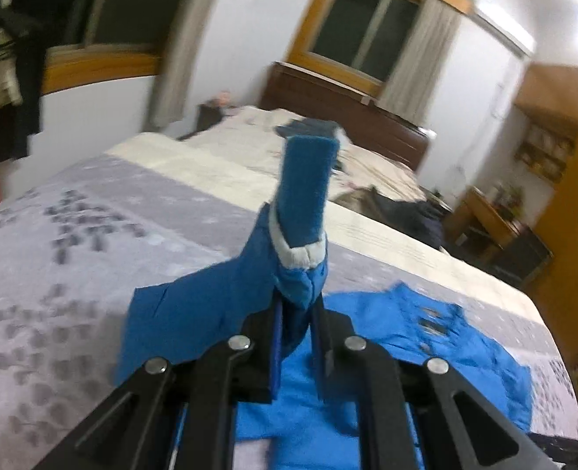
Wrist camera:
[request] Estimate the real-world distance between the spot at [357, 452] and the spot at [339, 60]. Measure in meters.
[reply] 2.91 m.
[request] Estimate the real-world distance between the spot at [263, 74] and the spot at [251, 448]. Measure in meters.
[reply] 2.83 m.
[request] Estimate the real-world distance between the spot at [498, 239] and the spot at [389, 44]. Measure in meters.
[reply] 2.15 m.
